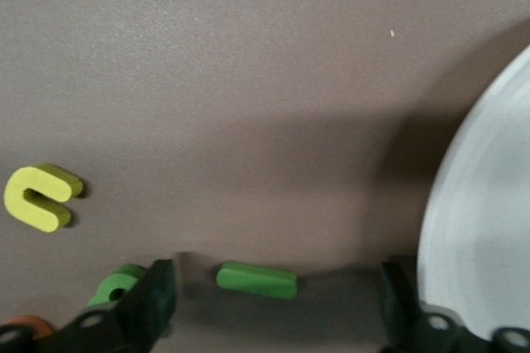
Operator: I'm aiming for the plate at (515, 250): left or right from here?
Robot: Right
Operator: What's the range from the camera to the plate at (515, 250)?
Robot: 14.4 cm
